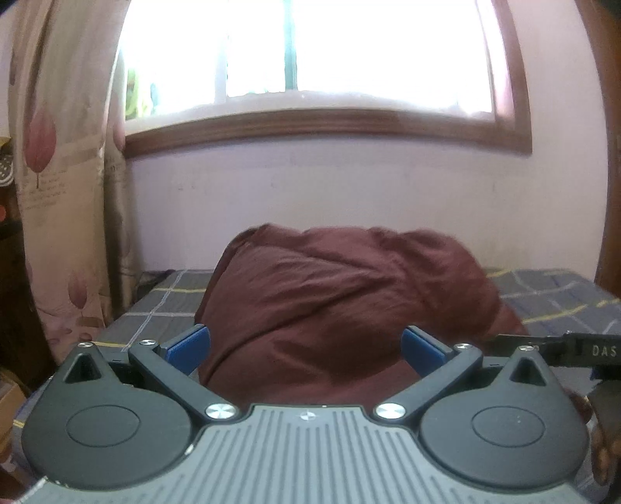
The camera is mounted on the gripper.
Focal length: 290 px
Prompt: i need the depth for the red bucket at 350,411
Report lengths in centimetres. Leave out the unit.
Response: not in the image

Prompt: At which pixel can you see the pale wall, and how far away, in centimetres?
Response: 349,186, 67.8 cm

Prompt: I'd like the distance from the camera to pixel 499,450. Report lengths in centimetres. Leave out the unit.
Response: 3.8

Prompt: So how far away from us is the cloth at 330,294 in this picture in centimetres? Leave out the unit.
Response: 24.8

